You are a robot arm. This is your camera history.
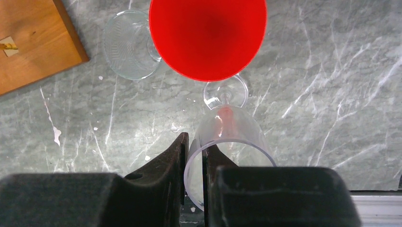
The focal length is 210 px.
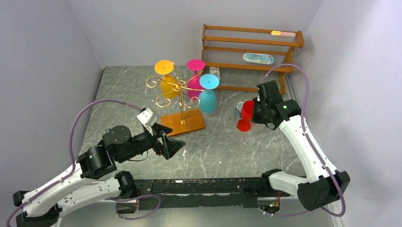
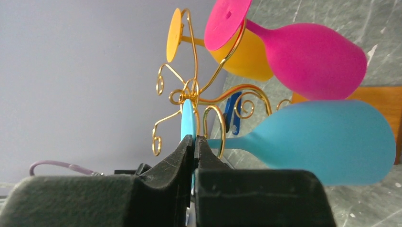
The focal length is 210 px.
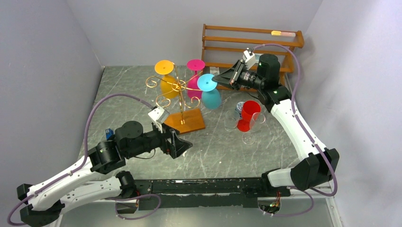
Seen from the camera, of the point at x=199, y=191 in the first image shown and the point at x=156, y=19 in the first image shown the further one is the point at x=156, y=19 in the first image shown.
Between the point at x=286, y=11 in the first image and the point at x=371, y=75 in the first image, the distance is 152 mm.
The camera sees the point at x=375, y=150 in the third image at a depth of 162 mm.
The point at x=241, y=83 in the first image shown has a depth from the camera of 314 mm.
